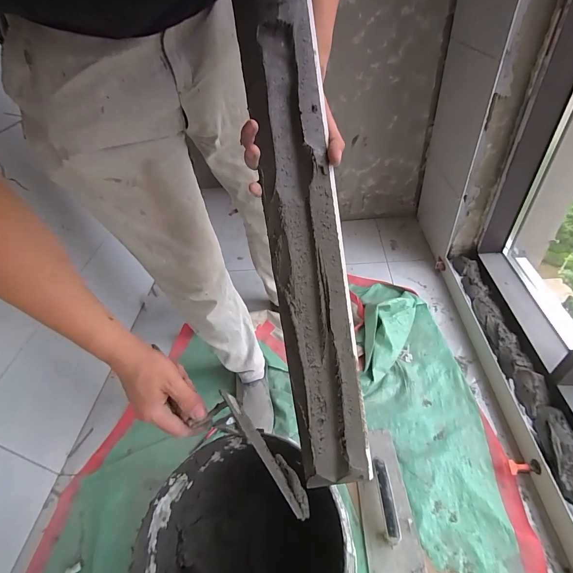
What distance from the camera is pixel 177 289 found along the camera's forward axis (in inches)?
27.03

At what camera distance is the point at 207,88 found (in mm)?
554

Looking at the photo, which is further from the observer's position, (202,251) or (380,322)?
(380,322)

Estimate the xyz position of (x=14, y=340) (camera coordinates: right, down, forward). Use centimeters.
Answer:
(-67.1, 13.2, 82.0)

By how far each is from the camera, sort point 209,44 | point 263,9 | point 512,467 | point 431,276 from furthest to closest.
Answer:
1. point 431,276
2. point 512,467
3. point 209,44
4. point 263,9

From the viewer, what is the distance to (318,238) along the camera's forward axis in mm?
437

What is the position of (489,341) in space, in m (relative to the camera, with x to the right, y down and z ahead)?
(0.632, 0.170, 0.972)

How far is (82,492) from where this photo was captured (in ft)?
2.898

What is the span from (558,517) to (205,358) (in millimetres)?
1126

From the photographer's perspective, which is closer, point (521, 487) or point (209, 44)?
point (209, 44)

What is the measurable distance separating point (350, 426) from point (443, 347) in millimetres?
717

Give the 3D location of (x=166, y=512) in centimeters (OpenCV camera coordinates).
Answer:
(-19.7, 37.5, 55.1)

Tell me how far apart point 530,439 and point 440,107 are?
1.158 meters

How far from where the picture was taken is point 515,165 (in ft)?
3.185

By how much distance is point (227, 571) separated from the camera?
0.615 m

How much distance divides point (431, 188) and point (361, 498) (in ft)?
3.886

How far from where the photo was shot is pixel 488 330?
1003mm

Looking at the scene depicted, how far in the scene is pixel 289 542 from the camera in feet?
2.184

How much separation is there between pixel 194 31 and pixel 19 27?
9.06 inches

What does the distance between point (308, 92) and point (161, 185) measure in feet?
0.984

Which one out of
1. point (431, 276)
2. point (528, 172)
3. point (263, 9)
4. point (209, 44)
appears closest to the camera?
point (263, 9)

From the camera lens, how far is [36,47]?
1.403 feet

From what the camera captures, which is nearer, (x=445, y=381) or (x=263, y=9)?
(x=263, y=9)
